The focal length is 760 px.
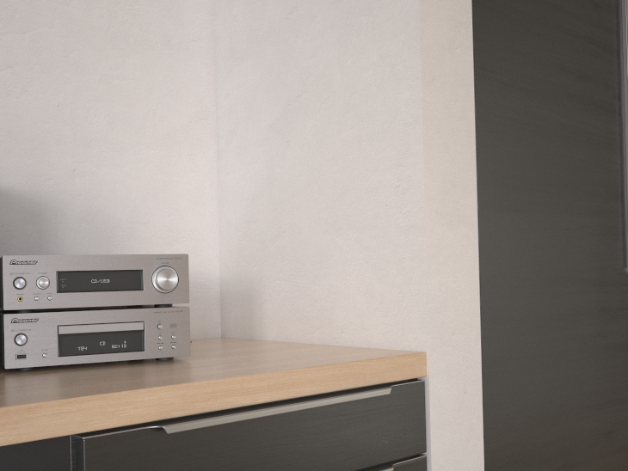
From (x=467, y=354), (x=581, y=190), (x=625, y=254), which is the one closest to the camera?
(x=467, y=354)

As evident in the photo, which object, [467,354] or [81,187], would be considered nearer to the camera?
[467,354]

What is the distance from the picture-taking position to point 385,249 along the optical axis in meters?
1.36

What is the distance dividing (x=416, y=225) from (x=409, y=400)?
0.30 meters

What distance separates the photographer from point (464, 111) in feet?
4.56

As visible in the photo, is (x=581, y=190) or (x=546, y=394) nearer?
(x=546, y=394)

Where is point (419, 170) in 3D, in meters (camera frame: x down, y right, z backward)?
(-0.11, 0.18, -1.31)

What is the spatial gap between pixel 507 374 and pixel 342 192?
47cm

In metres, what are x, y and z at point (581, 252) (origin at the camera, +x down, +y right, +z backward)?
(0.04, 0.58, -1.66)

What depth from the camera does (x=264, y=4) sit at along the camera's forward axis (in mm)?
1629

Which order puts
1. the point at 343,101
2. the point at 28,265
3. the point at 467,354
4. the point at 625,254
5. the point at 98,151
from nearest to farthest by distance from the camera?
1. the point at 28,265
2. the point at 467,354
3. the point at 343,101
4. the point at 98,151
5. the point at 625,254

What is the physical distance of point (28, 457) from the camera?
0.96 metres

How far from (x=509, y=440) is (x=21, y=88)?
1.14 meters

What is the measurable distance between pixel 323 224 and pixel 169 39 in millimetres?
565

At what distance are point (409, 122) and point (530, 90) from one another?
359 mm

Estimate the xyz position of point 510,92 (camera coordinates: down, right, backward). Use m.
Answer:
(-0.28, 0.38, -1.50)

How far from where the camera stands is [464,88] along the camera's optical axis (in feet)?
4.56

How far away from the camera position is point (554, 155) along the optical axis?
62.9 inches

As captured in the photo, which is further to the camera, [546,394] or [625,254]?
[625,254]

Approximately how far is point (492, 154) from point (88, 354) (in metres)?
0.81

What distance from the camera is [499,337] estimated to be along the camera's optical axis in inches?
56.4

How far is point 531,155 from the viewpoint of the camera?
1536 mm

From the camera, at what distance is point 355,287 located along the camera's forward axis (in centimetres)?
141
